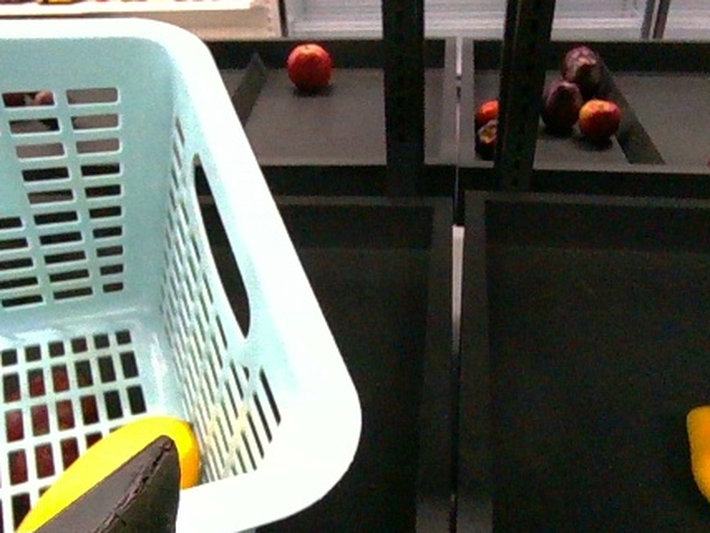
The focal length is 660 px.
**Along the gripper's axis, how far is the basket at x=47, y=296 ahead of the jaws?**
11.7 inches

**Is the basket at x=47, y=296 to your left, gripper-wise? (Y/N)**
Y

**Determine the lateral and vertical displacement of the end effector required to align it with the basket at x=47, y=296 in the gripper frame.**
left 9.2 inches / down 5.2 inches

